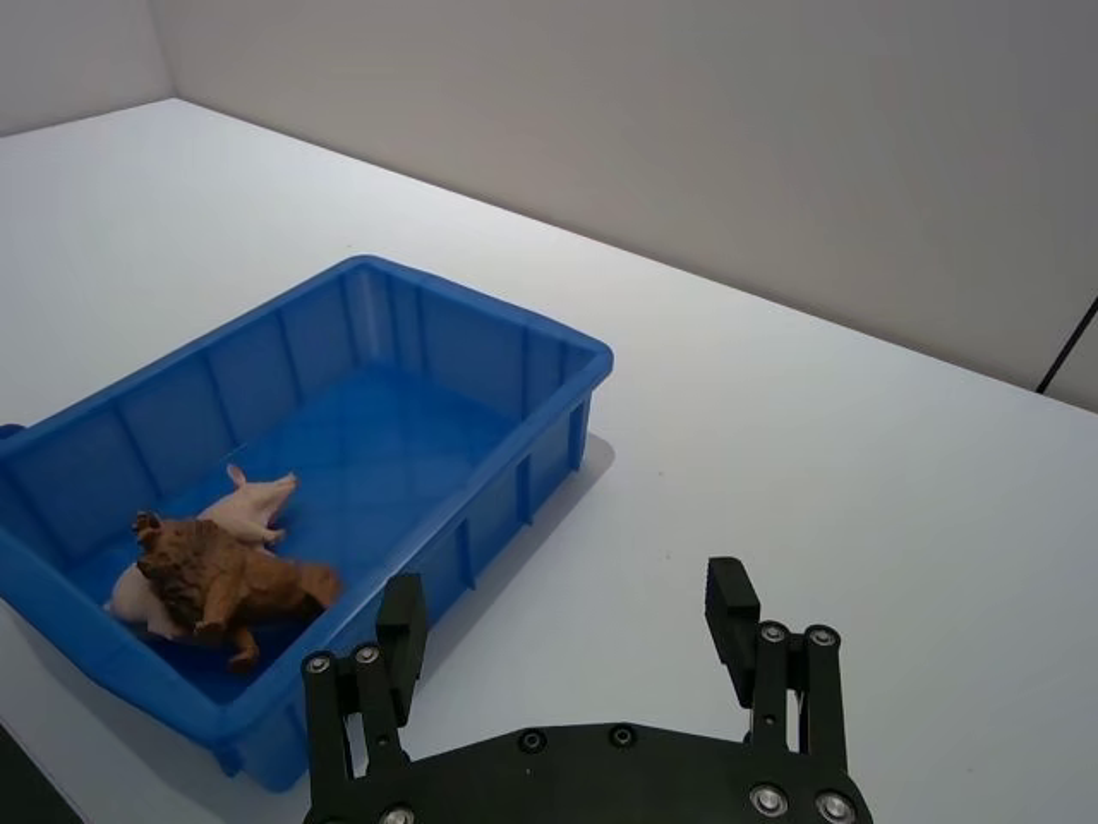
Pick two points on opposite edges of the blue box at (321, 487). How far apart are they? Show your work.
Actual size ≈ 17.8 cm
Edges: (174, 354), (449, 604)
Size in pixels = √((449 − 174)² + (604 − 354)²) = 372 px
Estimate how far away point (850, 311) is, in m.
0.51
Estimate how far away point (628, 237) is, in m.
0.58
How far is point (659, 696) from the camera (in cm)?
27.9
